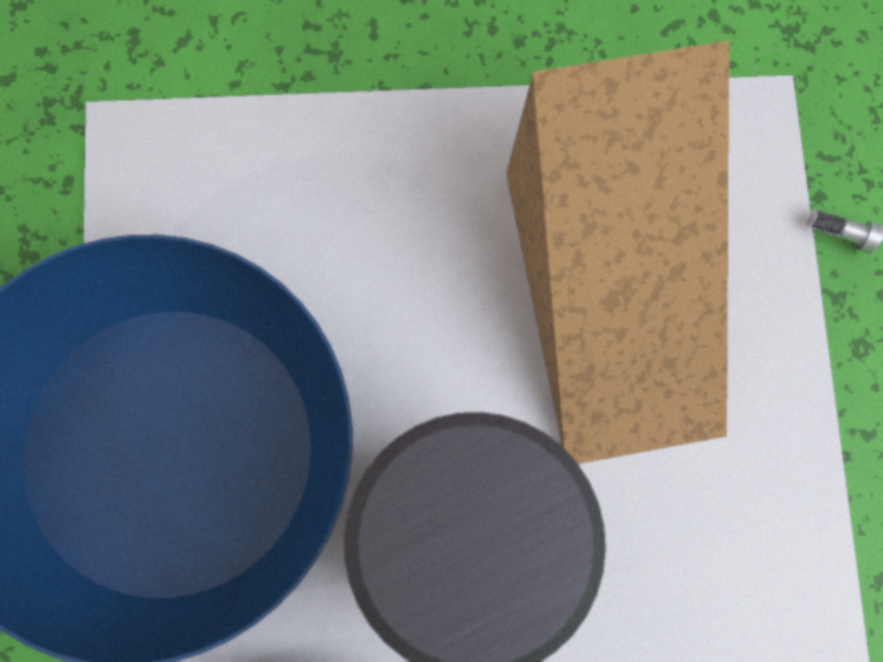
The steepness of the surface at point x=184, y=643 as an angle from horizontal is 73 deg.
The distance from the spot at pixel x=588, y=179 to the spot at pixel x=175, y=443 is 17.7 centimetres.
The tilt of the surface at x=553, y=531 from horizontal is 0 deg.
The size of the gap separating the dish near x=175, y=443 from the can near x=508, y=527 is 0.7 centimetres.
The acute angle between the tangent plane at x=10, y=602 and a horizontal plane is 72 deg.
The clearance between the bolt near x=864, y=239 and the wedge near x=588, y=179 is 4.9 centimetres.
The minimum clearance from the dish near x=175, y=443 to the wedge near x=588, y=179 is 7.5 centimetres.
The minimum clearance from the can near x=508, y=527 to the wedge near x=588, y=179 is 1.6 centimetres.
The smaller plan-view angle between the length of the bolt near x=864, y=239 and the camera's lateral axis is 19 deg.
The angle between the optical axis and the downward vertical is 11 deg.
